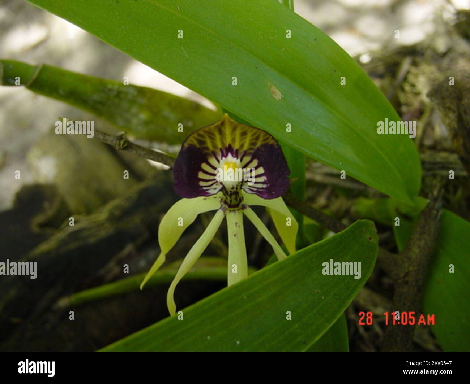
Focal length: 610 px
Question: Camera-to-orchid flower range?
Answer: 0.198 metres

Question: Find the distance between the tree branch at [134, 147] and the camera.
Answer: 0.201 metres

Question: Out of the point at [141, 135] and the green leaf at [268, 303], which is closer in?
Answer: the green leaf at [268, 303]

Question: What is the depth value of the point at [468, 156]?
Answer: 0.237 metres

